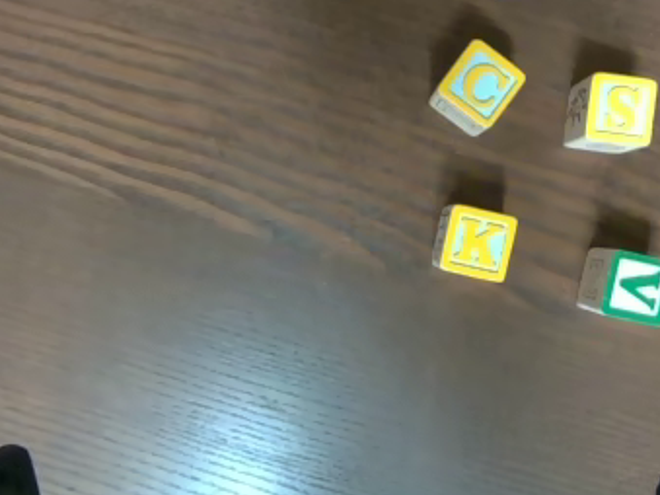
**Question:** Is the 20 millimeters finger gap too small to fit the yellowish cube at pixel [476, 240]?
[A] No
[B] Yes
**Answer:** B

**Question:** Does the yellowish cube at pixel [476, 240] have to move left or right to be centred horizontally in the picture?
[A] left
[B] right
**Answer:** A

